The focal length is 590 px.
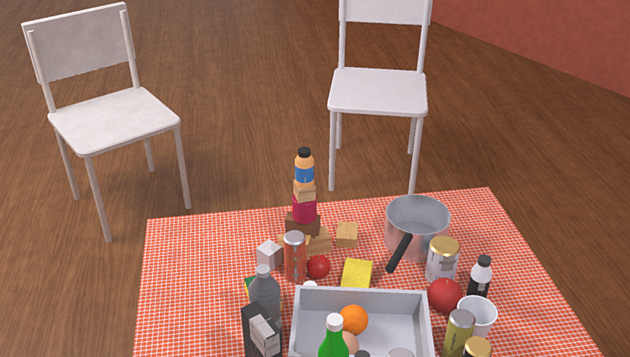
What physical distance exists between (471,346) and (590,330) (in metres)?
1.24

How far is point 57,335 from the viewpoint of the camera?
83.47 inches

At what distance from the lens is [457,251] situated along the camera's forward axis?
141.2cm

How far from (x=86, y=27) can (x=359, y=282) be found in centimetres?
169.6

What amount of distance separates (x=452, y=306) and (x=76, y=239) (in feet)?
5.90

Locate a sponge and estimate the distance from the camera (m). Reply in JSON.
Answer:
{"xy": [356, 273], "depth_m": 1.460}

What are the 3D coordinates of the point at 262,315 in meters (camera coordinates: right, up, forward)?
(-0.102, -0.268, 1.153)

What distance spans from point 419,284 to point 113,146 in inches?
55.27

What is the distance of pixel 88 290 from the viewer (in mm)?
2301

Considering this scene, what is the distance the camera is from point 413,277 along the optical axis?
149.2cm

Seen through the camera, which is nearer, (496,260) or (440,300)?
(440,300)

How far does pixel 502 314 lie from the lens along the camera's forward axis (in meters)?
1.39

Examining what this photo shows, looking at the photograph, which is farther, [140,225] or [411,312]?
[140,225]

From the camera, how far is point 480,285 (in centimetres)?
137.2

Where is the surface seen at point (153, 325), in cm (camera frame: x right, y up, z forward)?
(-37.3, -33.8, 136.2)

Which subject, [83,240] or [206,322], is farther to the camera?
[83,240]

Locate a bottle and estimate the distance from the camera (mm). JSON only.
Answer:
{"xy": [480, 277], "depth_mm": 1359}

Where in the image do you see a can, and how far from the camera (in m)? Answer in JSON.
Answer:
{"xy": [458, 332], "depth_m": 1.206}

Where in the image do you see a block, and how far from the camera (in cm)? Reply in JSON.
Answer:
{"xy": [269, 254], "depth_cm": 148.0}

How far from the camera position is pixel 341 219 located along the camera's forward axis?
1678 mm

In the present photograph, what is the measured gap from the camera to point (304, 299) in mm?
1377
